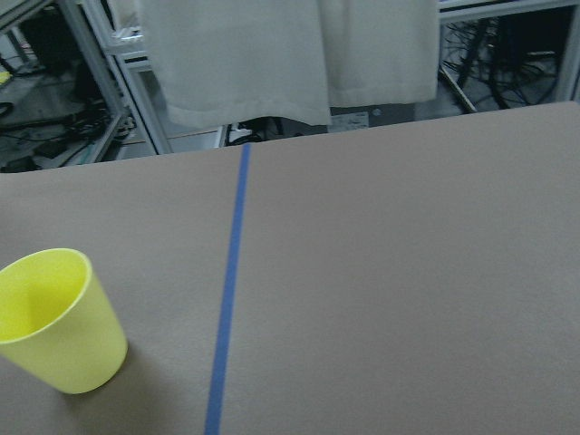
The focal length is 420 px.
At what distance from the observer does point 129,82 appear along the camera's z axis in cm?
106.2

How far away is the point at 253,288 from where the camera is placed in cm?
35.4

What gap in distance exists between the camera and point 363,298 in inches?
12.92

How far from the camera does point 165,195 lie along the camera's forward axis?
47.8 centimetres

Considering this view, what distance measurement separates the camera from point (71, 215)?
0.478 meters

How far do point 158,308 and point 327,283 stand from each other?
0.144 m

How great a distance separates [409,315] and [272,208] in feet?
0.587

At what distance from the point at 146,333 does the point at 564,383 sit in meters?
0.294

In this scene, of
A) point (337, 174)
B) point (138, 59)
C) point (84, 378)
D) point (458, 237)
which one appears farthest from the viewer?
point (138, 59)

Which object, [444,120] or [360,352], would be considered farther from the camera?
[444,120]

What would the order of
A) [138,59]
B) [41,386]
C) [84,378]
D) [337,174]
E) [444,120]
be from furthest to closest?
[138,59]
[444,120]
[337,174]
[41,386]
[84,378]

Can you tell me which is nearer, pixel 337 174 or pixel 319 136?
pixel 337 174

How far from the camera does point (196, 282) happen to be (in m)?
0.370

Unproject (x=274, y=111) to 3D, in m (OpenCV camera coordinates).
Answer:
(-0.041, -0.282, 1.096)

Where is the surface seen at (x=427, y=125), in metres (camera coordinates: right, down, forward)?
(0.161, -0.110, 0.494)

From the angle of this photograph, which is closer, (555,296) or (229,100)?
(555,296)

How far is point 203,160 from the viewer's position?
1.702 feet

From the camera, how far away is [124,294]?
0.372 meters

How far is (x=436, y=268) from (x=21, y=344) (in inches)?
11.45

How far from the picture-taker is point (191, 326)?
0.334 metres

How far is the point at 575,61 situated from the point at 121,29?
111.4 cm

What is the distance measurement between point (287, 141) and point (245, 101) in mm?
636

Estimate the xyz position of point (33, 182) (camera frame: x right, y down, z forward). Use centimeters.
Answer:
(-33.3, -4.8, 54.6)
